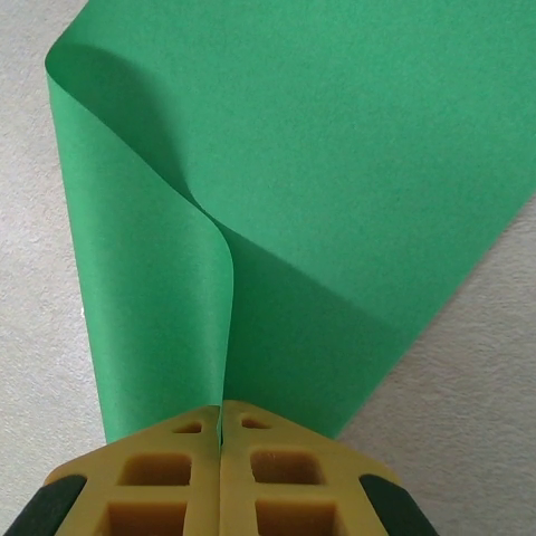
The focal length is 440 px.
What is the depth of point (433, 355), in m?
0.081
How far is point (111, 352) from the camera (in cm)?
10.3
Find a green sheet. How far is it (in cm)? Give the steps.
Position in the image: (292, 172)
Opposite edges: (70, 219), (510, 219)
Apparent size = 510 - 70 = 440 px
True size ~ 9.0 cm
Depth = focal length * true size / apparent size = 440 * 9.0 / 440 = 9.0 cm
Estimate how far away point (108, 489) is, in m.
0.060
